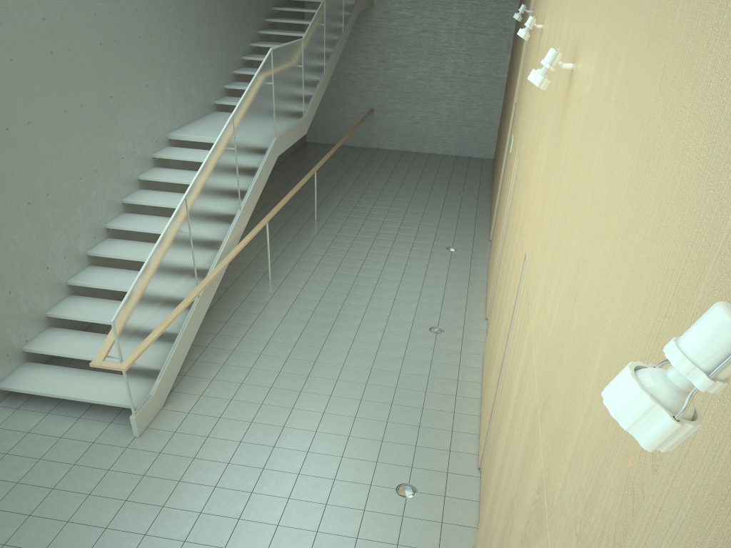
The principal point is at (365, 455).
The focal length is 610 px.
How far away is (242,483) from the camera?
5220mm

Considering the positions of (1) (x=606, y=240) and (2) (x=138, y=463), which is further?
(2) (x=138, y=463)

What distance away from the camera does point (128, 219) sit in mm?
7461

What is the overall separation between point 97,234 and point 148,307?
2.41 m

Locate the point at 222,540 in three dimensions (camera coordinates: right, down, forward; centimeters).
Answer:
(-111, 66, 470)

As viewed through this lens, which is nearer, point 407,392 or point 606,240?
point 606,240

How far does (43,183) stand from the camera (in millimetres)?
6147

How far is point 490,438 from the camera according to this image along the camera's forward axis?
509cm

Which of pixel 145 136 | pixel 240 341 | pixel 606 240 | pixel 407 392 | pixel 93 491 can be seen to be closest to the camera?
pixel 606 240

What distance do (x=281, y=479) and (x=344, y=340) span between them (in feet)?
8.62

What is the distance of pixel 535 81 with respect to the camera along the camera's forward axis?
317cm

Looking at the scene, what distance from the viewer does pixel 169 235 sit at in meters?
5.70

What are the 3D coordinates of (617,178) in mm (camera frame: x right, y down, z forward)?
(757, -830, 1818)

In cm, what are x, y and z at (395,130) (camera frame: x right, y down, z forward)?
(74, -792, 1479)

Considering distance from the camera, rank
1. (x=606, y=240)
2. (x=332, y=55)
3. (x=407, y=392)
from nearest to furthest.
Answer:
(x=606, y=240)
(x=407, y=392)
(x=332, y=55)

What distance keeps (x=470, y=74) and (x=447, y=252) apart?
6.85m

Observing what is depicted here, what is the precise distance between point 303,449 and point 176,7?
6814 millimetres

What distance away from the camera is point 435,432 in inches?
233

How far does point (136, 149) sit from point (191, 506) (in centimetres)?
534

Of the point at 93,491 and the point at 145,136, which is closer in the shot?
the point at 93,491

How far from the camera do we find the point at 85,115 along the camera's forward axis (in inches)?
261

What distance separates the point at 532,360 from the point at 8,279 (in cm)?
527

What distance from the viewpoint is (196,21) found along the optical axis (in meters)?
8.79
